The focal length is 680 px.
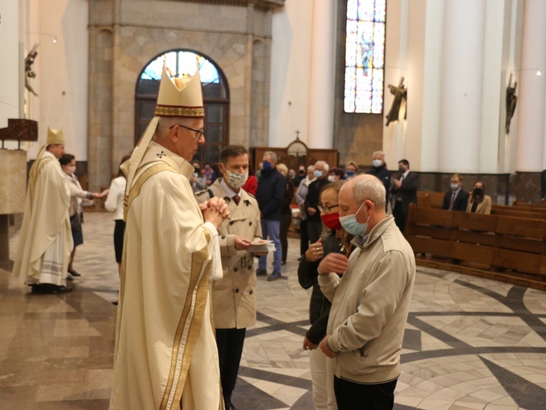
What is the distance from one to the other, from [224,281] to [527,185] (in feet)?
66.6

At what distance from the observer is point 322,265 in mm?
3238

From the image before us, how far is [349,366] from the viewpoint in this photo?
3.06 meters

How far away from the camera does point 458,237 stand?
11.2 meters

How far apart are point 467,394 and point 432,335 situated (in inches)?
66.8

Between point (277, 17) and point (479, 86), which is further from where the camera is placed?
point (277, 17)

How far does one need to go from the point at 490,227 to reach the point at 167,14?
13873 millimetres

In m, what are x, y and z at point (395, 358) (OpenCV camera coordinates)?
(0.55, 0.69, 3.08)

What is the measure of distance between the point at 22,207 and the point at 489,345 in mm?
6212

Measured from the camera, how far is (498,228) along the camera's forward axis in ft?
34.0

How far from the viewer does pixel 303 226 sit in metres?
10.7

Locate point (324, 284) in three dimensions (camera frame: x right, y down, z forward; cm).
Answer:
(26, 40, 344)

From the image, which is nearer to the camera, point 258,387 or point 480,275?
point 258,387

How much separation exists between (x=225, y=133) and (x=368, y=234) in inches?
751

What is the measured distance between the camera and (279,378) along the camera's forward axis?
18.0 feet

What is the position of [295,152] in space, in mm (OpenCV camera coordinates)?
(703, -1615, 20983)

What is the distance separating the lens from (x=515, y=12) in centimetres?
1943

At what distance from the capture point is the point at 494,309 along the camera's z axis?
818 cm

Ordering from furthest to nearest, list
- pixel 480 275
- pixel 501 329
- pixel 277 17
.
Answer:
pixel 277 17 > pixel 480 275 > pixel 501 329

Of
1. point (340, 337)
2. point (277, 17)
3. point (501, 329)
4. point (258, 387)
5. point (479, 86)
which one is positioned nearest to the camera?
point (340, 337)

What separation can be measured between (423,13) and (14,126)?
12.3 m

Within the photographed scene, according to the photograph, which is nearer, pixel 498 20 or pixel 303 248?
pixel 303 248

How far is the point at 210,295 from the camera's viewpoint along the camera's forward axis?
11.1ft
